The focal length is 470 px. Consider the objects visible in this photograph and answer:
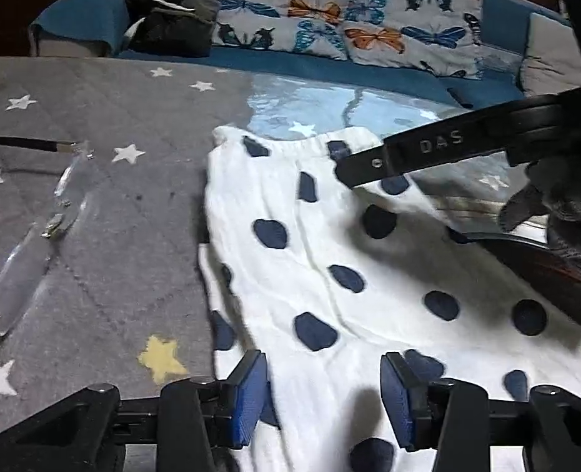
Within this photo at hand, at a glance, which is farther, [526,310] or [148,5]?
[148,5]

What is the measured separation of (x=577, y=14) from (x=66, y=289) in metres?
0.265

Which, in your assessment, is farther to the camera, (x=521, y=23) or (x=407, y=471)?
(x=521, y=23)

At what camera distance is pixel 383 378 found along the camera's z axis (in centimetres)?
14.0

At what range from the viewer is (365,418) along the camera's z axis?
16.3 centimetres

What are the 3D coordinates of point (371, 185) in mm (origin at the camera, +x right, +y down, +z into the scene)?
(49, -30, 278)

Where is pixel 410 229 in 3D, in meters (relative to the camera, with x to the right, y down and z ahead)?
(0.067, -0.004, 0.255)

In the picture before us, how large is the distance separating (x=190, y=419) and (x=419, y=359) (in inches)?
5.07

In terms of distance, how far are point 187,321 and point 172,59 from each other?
128.8cm

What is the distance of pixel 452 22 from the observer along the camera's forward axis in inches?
64.41

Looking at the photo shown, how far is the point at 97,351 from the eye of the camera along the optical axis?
0.604ft

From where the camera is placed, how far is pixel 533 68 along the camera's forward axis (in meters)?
1.738

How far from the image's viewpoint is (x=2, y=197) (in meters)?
0.248

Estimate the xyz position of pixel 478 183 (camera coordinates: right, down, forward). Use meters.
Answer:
(0.149, -0.042, 0.347)

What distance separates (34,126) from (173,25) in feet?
3.672

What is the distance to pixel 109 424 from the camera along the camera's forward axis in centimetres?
8.5

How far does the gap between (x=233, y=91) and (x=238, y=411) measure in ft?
1.141

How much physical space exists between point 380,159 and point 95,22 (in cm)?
119.9

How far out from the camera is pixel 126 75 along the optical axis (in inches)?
16.05

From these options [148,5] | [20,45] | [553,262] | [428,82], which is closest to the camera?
[553,262]

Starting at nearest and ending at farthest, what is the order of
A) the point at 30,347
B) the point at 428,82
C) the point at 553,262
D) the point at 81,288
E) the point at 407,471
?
the point at 407,471
the point at 30,347
the point at 81,288
the point at 553,262
the point at 428,82

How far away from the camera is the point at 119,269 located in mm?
222

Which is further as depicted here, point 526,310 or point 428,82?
point 428,82
